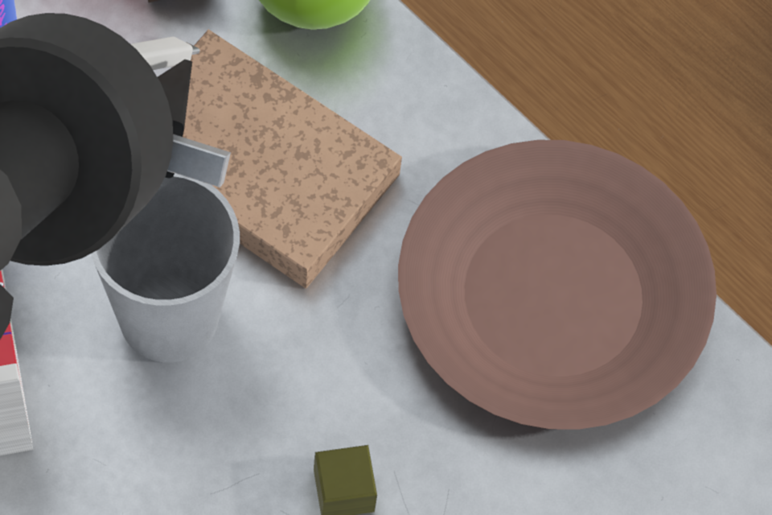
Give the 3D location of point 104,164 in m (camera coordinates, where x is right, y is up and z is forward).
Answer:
(-0.095, 0.031, 0.810)

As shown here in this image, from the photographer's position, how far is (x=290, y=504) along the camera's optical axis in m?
1.260

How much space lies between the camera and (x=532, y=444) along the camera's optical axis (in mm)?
1283

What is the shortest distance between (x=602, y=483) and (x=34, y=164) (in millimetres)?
571

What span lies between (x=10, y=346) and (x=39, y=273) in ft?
0.417

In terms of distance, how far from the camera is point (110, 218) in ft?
2.677

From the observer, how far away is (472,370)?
128.5 cm

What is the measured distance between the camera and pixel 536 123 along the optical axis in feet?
8.049

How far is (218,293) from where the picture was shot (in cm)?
122.1

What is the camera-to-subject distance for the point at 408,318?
128.7 cm

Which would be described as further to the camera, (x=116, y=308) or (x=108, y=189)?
(x=116, y=308)

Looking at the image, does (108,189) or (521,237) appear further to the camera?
(521,237)

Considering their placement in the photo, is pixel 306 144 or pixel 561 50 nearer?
pixel 306 144

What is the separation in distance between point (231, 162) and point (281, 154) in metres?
0.028

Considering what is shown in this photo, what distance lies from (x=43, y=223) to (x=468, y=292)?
0.520m

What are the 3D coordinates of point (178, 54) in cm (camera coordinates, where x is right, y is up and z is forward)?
(-8.1, 7.9, 94.2)

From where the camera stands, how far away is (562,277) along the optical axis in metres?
1.323

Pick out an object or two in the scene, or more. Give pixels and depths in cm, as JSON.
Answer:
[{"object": "box", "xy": [284, 159], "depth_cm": 132.3}, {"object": "plate", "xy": [556, 284], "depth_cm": 132.1}]
